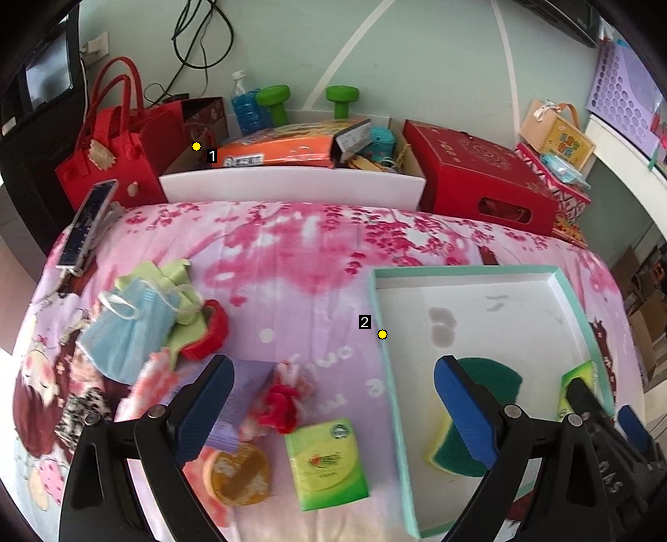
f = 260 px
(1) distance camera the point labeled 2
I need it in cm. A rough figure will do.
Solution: Close to 20 centimetres.
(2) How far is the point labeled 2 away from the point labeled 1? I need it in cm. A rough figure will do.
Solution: About 49 centimetres.
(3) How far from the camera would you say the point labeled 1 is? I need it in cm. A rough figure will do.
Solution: Close to 40 centimetres.
